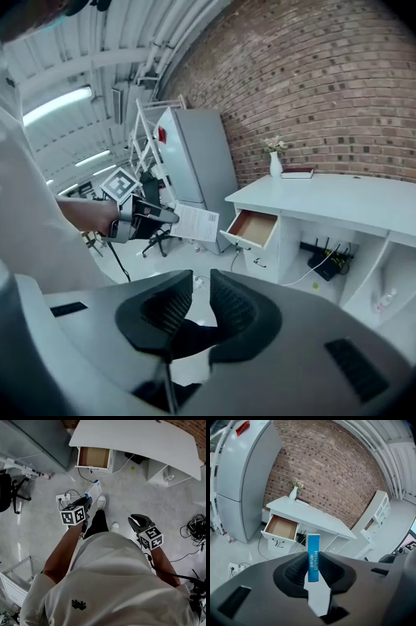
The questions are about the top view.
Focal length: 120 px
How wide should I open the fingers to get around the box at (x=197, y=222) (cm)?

11.5 centimeters

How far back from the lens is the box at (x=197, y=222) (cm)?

33.3 centimeters

